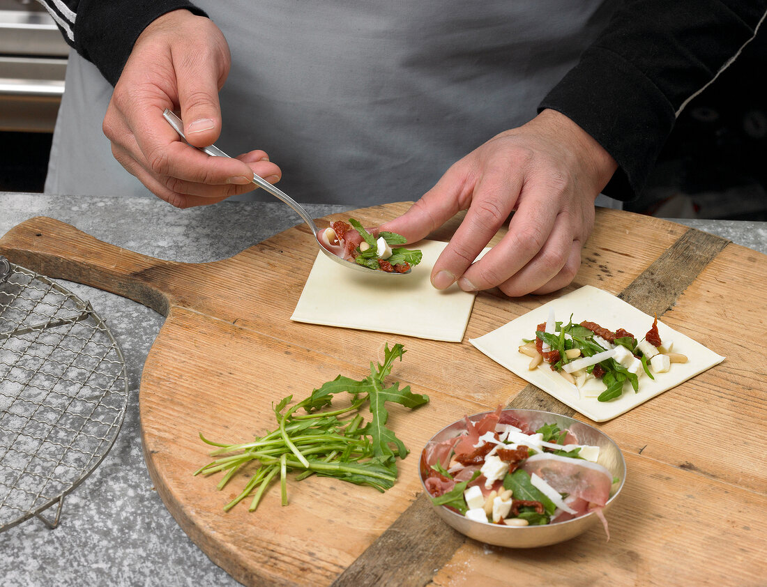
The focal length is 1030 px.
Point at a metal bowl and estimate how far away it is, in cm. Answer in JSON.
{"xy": [535, 531], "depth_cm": 47.9}
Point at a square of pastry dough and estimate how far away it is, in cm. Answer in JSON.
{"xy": [609, 320], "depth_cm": 64.2}
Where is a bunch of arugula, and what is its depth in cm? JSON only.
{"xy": [325, 438], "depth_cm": 53.8}
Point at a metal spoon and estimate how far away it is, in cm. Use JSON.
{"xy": [277, 196], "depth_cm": 65.0}
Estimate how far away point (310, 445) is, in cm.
54.3
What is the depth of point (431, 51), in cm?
76.1
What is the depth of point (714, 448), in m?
0.563
